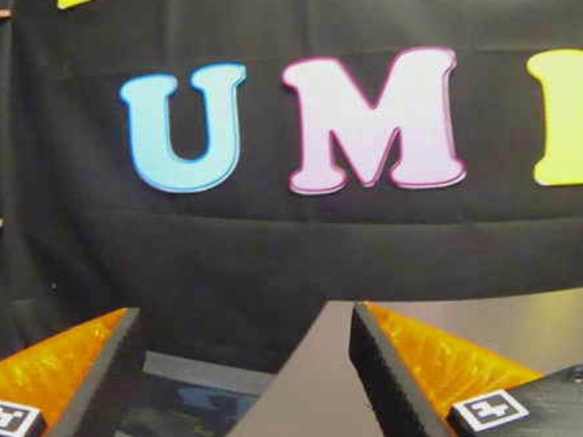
Which is nearer to the camera, would you say: the surface at column 313, row 87 or the surface at column 154, row 330? the surface at column 313, row 87
How far back from the lens is the surface at column 281, row 335? about 0.984m
Along the viewing direction, how far away is the surface at column 164, row 75? about 0.927m
I'd like the distance from the camera to the surface at column 188, row 134. about 0.941m
